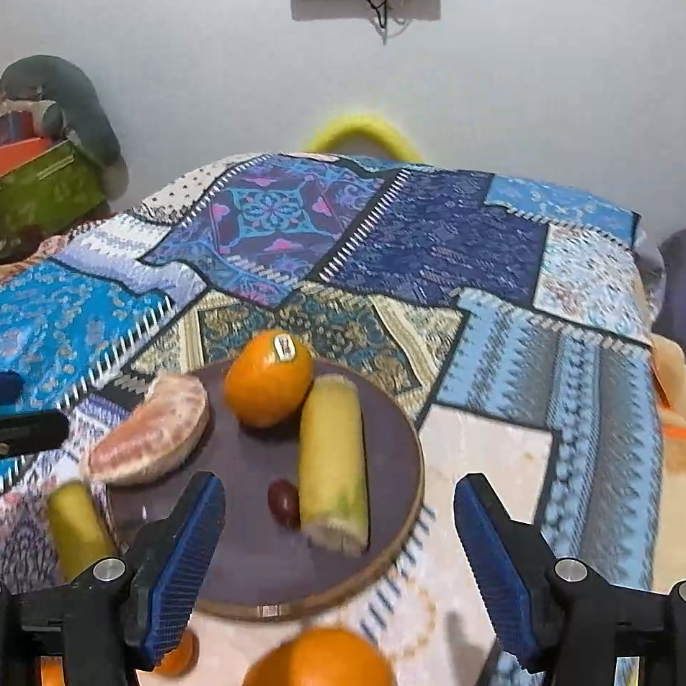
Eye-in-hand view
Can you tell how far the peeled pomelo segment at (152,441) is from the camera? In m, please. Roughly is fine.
approx. 0.25 m
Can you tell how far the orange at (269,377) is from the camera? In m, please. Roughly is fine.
approx. 0.26 m
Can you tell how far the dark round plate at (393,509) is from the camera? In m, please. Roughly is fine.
approx. 0.24 m
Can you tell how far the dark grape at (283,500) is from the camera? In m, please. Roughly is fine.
approx. 0.24 m
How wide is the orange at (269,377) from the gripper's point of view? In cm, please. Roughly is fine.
approx. 5 cm
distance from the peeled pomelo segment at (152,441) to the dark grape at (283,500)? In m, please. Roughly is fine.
approx. 0.09 m
